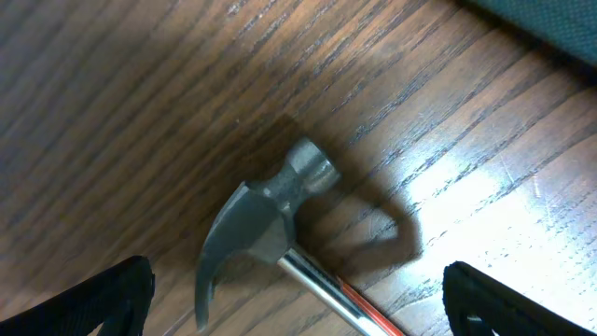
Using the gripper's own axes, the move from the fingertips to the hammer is 1.3 cm to the left, 1.6 cm up and 0.2 cm forward.
